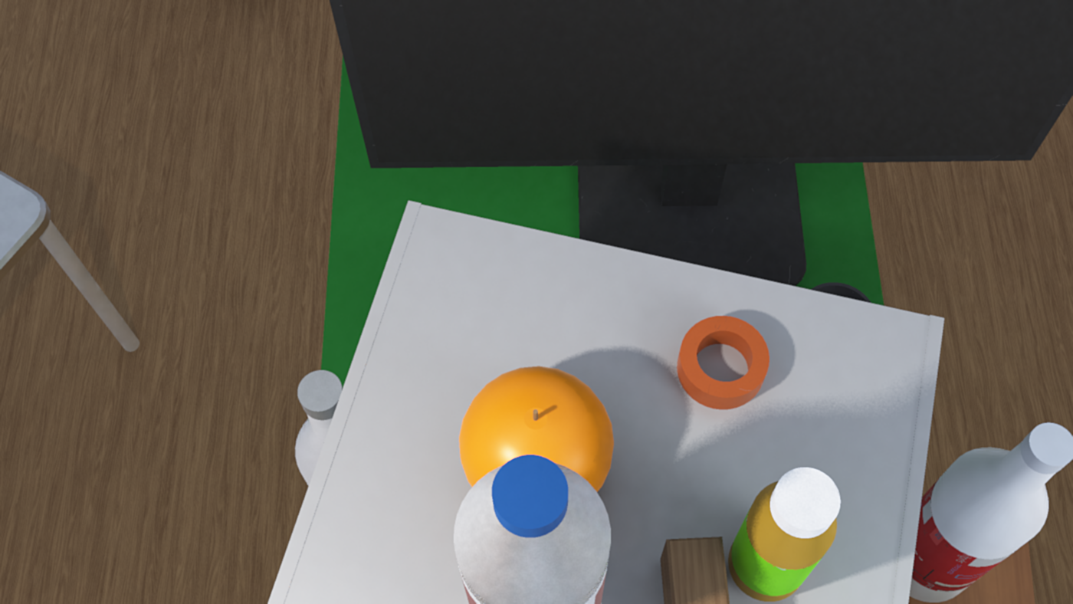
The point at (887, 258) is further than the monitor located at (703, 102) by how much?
45.9 inches
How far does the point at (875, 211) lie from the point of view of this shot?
89.2 inches
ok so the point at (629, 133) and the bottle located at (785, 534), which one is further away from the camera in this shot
the point at (629, 133)
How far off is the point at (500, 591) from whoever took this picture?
20.5 inches
